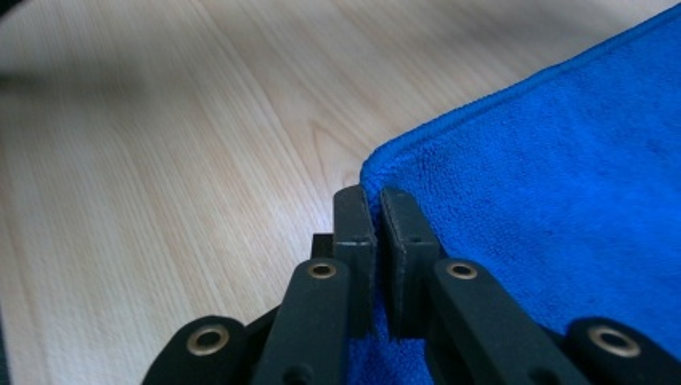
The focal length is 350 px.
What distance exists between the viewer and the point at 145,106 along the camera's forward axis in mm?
161

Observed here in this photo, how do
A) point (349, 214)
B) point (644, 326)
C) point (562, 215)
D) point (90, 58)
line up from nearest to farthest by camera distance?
point (349, 214) < point (644, 326) < point (562, 215) < point (90, 58)

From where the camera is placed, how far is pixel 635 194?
0.144 metres

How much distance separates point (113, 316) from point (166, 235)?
0.032 metres

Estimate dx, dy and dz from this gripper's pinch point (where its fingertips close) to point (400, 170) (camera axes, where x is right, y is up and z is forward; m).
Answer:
(0.014, 0.017, 0.017)

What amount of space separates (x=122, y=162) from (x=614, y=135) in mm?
221

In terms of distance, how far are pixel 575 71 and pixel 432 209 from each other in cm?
11.8

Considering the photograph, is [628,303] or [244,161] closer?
[628,303]

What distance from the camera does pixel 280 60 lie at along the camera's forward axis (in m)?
0.181

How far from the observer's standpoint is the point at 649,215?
0.137 m

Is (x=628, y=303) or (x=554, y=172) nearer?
(x=628, y=303)

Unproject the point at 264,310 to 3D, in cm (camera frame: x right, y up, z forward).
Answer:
(-2.6, -4.1, 12.1)

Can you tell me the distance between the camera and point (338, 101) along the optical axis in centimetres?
16.8

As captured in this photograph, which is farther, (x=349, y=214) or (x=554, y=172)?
(x=554, y=172)

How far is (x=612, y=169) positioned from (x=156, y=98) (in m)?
0.209

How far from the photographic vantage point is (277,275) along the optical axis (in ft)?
0.415

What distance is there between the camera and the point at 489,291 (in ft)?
0.209

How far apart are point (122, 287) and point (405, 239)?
104 millimetres

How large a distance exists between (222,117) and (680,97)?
0.224 m

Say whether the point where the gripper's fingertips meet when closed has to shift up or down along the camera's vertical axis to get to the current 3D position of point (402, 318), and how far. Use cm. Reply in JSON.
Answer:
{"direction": "down", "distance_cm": 2.0}

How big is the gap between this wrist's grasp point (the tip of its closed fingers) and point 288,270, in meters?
0.037

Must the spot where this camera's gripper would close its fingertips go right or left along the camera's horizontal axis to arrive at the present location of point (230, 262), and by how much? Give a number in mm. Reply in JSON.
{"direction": "left", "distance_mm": 49}

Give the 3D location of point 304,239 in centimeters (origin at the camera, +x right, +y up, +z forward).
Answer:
(-1.3, -1.8, 13.4)

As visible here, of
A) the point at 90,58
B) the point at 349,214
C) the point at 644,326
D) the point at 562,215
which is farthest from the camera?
the point at 90,58

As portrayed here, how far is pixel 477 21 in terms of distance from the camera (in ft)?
0.673

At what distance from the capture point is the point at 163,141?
0.500 feet

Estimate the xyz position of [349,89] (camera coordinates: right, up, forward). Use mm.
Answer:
(5, 52, 173)
